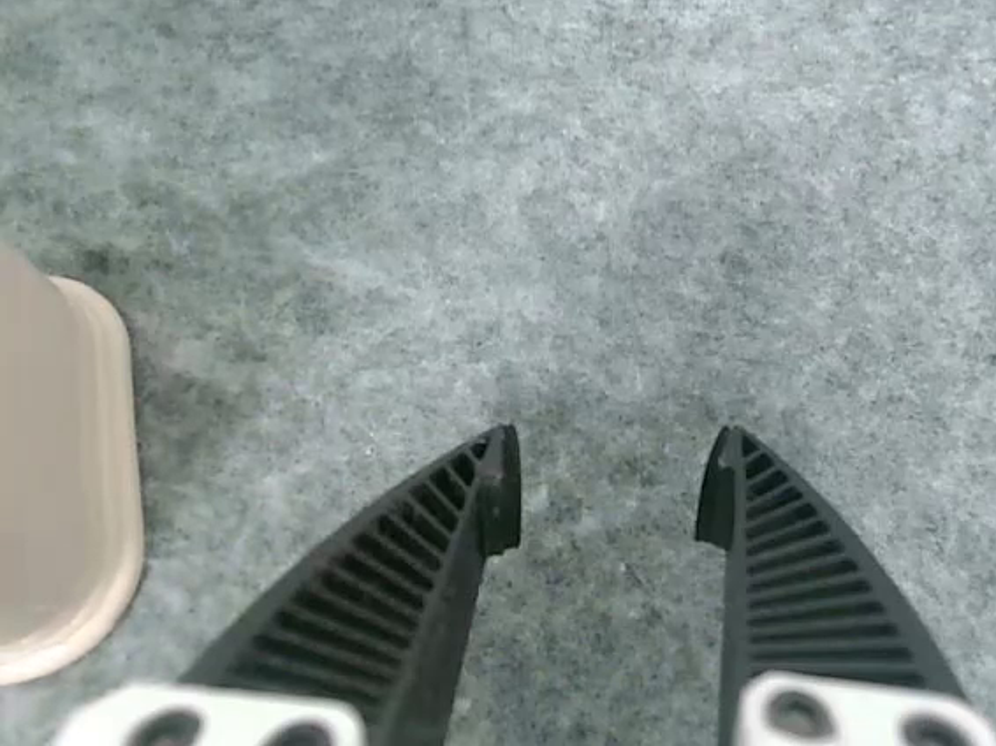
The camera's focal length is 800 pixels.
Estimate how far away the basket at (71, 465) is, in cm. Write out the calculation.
Physical span ≈ 6.8 cm
Opposite edges: (72, 280), (72, 662)
Span in the image = 662 − 280 = 382 px
Depth = focal length × physical span / span in the image = 800 × 6.8 / 382 = 14.2 cm
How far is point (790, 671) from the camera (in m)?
0.080
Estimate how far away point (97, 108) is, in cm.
17.3
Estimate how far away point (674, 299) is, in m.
0.172
